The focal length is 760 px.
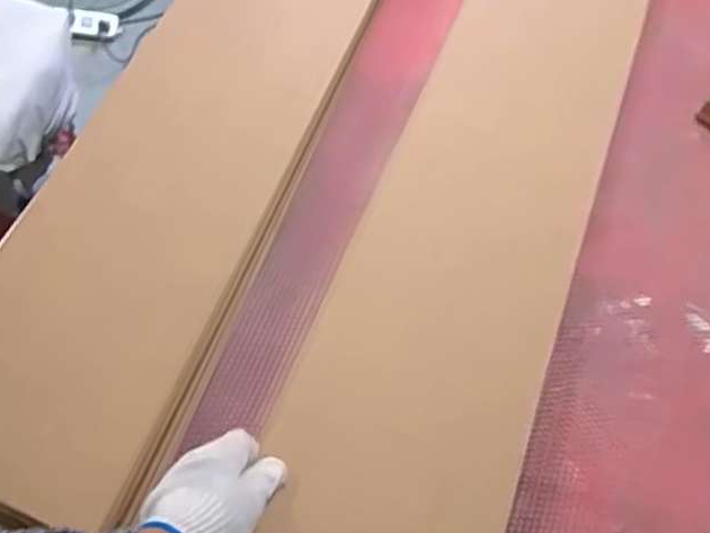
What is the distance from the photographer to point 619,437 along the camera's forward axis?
2.429 feet

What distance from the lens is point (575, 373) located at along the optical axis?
0.758m

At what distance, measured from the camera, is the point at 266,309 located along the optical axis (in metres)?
0.755

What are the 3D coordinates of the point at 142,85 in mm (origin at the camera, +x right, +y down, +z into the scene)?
(-223, -190, 762)

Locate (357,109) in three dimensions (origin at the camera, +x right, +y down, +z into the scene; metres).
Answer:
(0.001, -0.183, 0.871)

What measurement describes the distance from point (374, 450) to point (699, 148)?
53.7 cm

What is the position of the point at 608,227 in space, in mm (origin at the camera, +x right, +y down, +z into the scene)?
(270, -45, 852)

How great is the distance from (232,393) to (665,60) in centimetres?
67.6

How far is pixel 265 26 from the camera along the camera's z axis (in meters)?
0.824

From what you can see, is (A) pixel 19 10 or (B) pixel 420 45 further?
(A) pixel 19 10

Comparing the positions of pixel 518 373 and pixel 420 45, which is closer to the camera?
pixel 518 373

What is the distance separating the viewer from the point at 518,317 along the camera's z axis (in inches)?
29.25

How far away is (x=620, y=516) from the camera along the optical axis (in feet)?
2.333

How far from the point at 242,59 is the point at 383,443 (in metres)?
0.427

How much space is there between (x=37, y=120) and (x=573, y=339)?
2.600ft

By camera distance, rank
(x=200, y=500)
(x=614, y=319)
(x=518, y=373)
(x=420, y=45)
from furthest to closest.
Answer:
(x=420, y=45) → (x=614, y=319) → (x=518, y=373) → (x=200, y=500)

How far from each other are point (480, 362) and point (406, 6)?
0.484 metres

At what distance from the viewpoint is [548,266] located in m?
0.779

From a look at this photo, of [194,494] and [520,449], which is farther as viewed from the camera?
[520,449]

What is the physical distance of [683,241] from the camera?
848mm

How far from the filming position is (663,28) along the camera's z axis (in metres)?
0.993

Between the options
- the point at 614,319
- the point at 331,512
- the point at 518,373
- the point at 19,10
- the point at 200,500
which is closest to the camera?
the point at 200,500

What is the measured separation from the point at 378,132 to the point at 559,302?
271 millimetres
